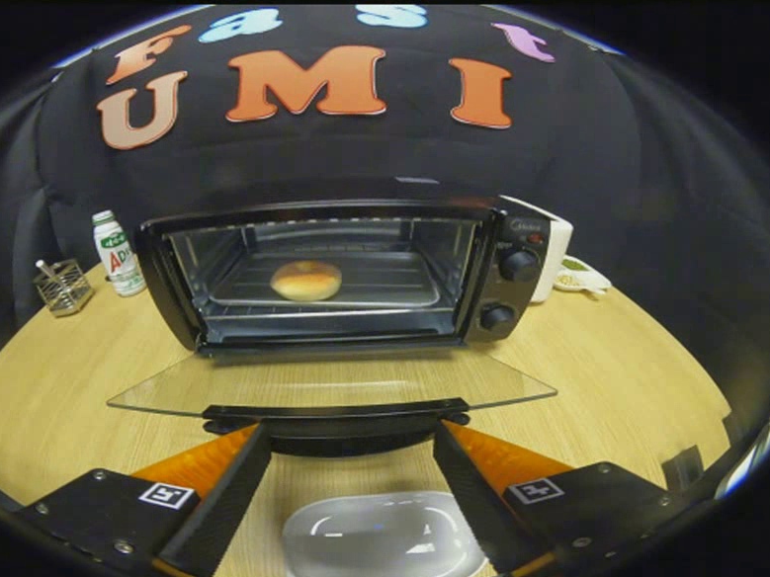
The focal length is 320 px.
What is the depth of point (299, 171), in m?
0.717
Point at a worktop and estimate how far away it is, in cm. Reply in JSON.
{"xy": [85, 375], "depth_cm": 32.2}
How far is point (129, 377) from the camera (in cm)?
32.5
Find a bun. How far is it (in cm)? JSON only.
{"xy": [307, 282], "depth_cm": 33.9}
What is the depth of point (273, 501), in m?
0.208
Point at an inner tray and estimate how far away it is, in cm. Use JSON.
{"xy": [401, 293], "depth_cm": 34.1}
